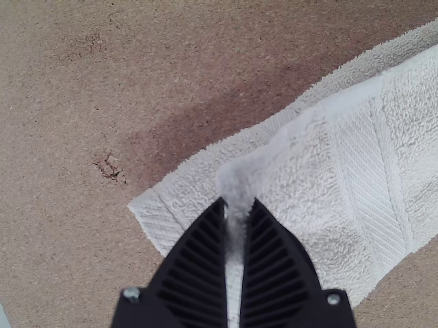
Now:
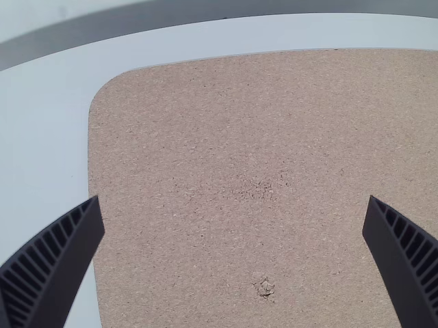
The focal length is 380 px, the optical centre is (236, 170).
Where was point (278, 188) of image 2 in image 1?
[108, 35]
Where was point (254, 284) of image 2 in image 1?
[97, 164]
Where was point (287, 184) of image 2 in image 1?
[118, 27]
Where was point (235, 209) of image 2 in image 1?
[63, 77]
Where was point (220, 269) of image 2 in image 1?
[57, 155]
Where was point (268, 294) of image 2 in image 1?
[117, 174]
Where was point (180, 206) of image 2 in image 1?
[13, 96]
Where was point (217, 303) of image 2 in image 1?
[63, 199]
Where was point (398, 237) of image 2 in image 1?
on the gripper
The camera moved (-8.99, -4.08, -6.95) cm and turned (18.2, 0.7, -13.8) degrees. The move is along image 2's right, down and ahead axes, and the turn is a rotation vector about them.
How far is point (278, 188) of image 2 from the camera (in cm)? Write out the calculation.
In image 1: (108, 35)
Lens distortion: too large to triangulate
Depth ~ 26.9 cm
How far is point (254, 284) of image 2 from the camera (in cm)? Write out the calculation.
In image 1: (97, 164)
Lens distortion: too large to triangulate
Depth ~ 24.6 cm
